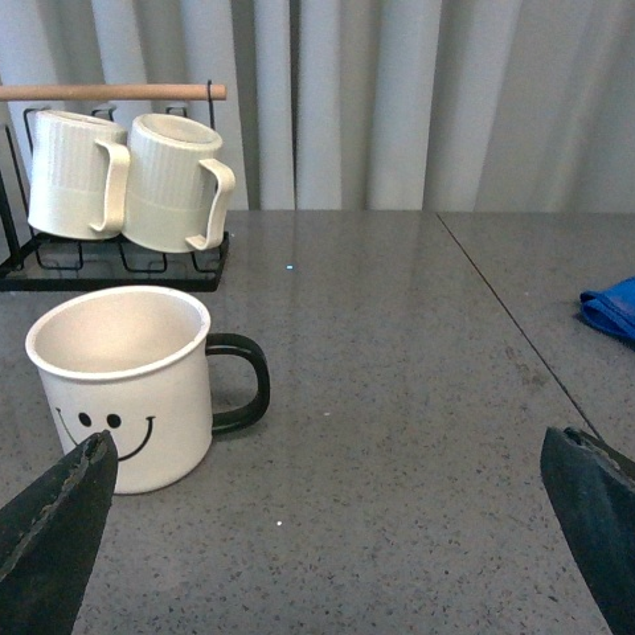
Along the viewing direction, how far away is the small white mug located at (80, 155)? Close to 435mm.
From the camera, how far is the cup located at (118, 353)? 322mm, roughly.
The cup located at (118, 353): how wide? Just about 112mm.
